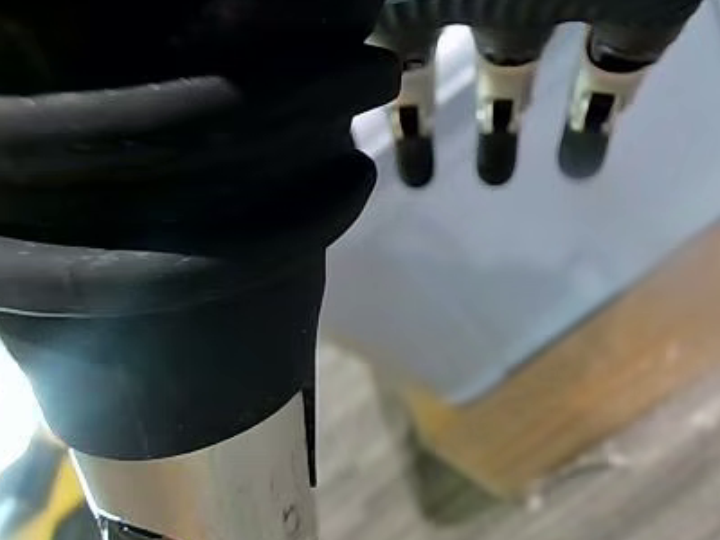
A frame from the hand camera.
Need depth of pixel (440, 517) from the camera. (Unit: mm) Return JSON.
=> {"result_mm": 678}
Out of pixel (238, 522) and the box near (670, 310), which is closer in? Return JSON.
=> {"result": "pixel (238, 522)"}
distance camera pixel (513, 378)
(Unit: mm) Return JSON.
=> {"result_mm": 581}
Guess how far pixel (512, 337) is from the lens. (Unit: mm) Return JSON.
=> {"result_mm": 543}
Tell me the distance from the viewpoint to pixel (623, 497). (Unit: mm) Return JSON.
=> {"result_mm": 562}
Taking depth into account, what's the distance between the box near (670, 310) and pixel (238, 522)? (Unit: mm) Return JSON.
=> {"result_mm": 622}
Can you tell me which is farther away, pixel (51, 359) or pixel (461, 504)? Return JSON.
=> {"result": "pixel (461, 504)"}
